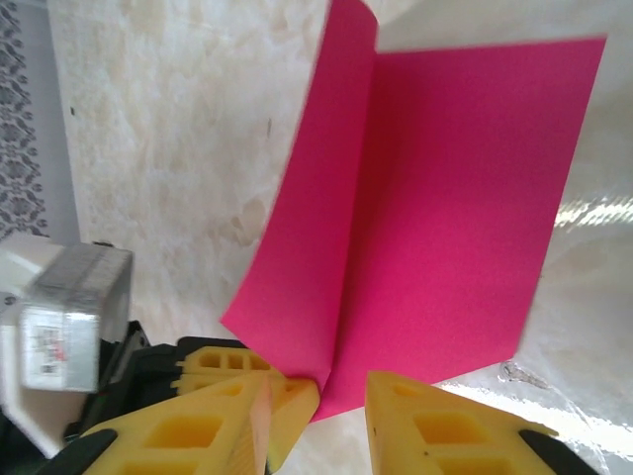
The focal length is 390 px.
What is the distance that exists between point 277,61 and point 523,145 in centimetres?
13.2

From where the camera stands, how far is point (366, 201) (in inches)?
6.33

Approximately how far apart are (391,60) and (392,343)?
0.367 feet

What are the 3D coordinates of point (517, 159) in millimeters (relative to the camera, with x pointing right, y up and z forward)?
(62, 25, 119)

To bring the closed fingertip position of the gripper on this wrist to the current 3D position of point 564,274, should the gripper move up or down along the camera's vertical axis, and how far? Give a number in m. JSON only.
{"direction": "up", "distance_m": 0.026}

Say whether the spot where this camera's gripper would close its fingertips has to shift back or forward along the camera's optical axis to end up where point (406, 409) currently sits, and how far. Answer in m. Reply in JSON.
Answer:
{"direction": "back", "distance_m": 0.023}

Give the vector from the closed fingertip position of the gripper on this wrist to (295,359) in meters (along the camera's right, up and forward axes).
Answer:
(-0.010, -0.015, 0.071)

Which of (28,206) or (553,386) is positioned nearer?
(553,386)

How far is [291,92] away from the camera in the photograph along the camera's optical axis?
0.193 metres

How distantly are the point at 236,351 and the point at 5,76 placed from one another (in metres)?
0.681

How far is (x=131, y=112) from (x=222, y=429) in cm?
37.7

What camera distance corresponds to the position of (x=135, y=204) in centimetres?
39.0

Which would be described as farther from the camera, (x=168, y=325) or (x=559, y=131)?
(x=168, y=325)

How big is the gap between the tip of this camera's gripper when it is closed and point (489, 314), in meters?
0.070

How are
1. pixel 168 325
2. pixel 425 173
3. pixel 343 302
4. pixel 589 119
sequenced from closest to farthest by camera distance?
pixel 589 119 → pixel 425 173 → pixel 343 302 → pixel 168 325

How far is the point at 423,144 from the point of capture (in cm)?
14.1

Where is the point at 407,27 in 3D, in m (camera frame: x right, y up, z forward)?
(0.033, 0.079, 0.142)

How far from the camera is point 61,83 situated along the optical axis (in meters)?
0.577

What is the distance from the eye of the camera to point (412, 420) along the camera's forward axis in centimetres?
6.7

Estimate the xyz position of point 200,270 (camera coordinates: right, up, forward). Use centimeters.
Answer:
(-8.8, -2.2, 29.4)

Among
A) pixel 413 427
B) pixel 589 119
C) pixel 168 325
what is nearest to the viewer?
pixel 413 427

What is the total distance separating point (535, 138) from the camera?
0.114 m

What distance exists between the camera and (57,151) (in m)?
0.623

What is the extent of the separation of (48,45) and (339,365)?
72.3 centimetres

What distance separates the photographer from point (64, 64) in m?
0.547

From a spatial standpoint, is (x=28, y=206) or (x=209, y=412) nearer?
(x=209, y=412)

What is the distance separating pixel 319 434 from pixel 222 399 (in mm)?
153
